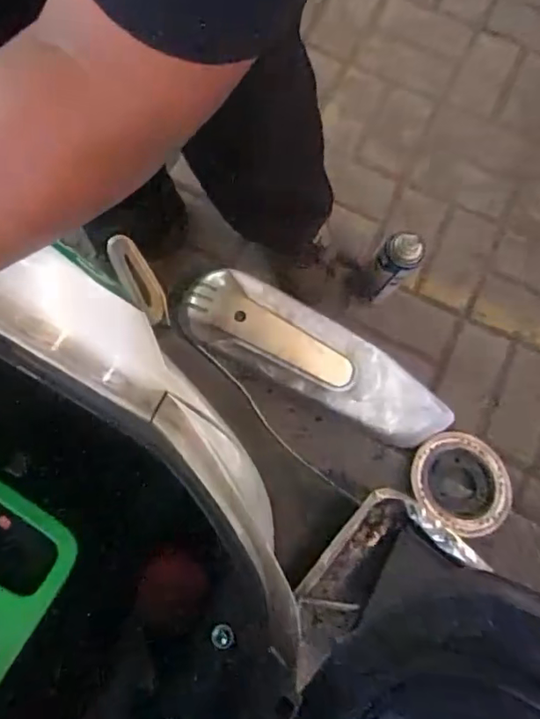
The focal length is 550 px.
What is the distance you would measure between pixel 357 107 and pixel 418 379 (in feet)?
1.981

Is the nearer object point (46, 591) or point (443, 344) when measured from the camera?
point (46, 591)

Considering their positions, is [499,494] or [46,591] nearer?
[46,591]

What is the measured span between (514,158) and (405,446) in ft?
2.226

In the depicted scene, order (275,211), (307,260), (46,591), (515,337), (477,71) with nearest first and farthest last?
1. (46,591)
2. (275,211)
3. (307,260)
4. (515,337)
5. (477,71)

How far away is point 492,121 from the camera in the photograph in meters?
1.200

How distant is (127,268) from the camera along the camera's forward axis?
1.909 feet

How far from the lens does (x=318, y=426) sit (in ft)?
3.276

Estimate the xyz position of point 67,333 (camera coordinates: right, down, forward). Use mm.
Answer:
(-123, -16, 321)

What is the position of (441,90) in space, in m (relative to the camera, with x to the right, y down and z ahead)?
(0.368, -0.583, 1.197)

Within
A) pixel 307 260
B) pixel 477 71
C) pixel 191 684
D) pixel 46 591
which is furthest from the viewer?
pixel 477 71

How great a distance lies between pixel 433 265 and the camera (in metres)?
1.118

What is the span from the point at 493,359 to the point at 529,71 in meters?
0.654

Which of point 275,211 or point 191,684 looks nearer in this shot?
point 191,684

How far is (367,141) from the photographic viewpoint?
3.840ft

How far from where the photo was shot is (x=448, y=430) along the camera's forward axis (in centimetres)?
103.2

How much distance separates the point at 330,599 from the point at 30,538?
364 millimetres

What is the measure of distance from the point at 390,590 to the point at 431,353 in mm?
538

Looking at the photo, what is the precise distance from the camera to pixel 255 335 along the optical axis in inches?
37.84

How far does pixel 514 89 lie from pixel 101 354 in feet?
4.039

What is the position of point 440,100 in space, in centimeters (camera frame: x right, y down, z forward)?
(36.3, -55.9, 119.4)

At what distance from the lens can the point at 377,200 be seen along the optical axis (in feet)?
3.768

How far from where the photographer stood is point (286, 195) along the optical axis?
2.869 ft
